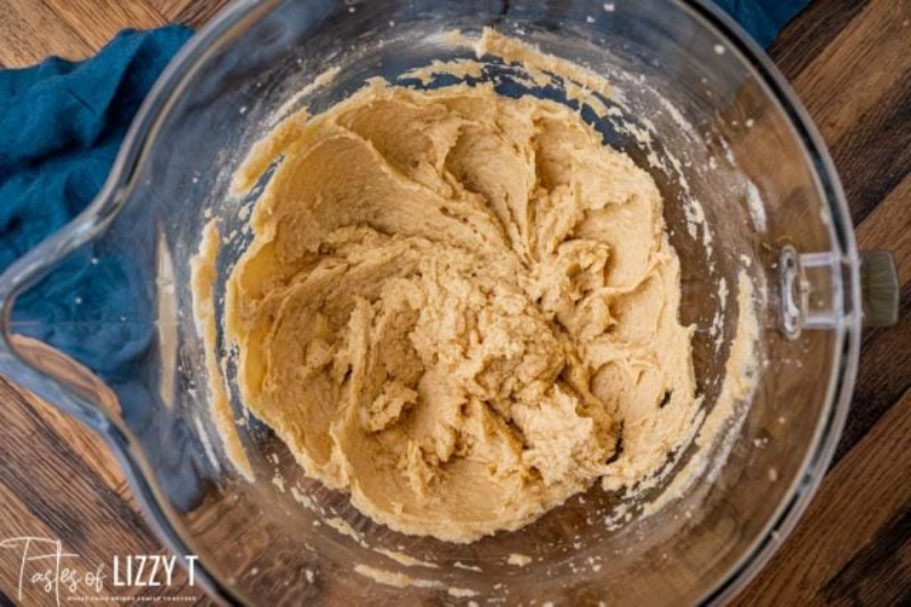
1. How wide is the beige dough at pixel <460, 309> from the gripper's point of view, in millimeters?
roughly 161 millimeters
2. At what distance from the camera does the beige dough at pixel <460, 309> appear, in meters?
roughly 0.517 meters
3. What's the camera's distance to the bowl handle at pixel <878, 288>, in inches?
roughly 17.9 inches
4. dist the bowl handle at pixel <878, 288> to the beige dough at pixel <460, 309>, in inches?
roughly 5.8 inches
